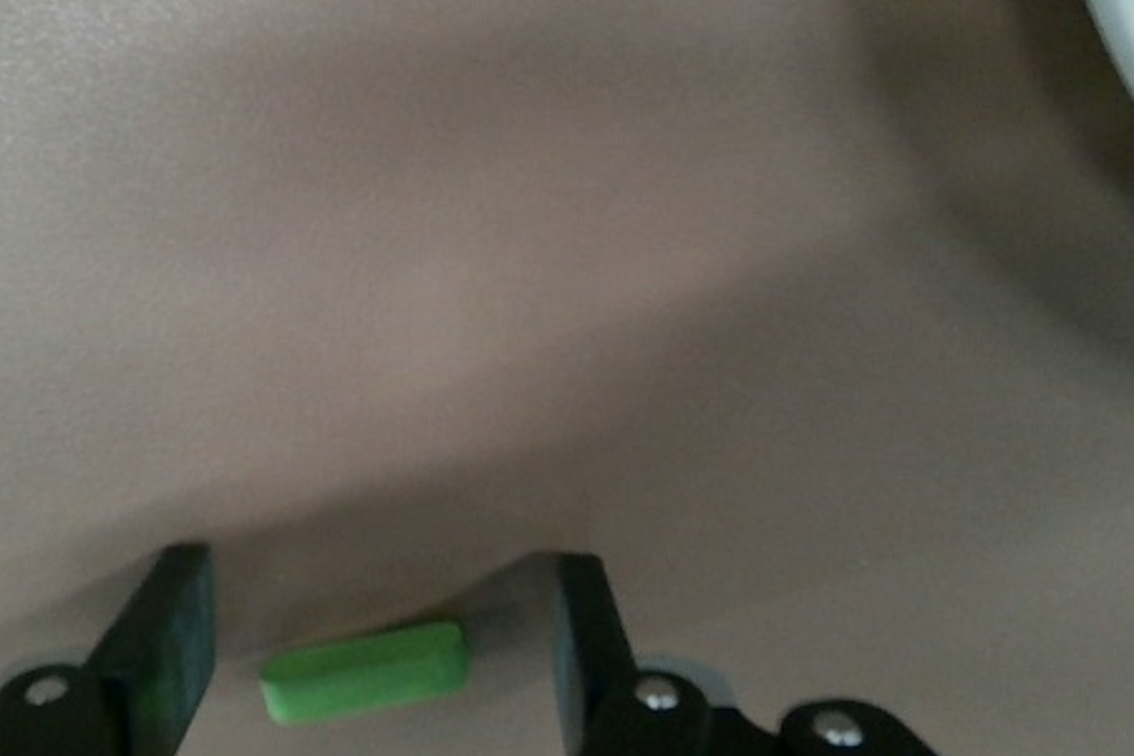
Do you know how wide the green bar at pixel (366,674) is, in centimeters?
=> 1.1 cm
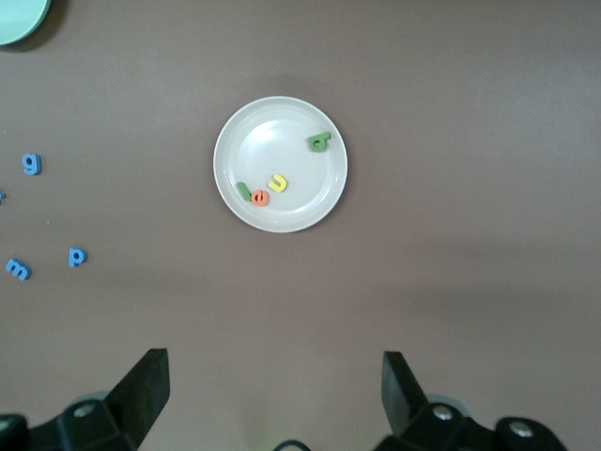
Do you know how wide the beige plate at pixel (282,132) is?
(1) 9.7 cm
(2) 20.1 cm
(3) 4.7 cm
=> 2
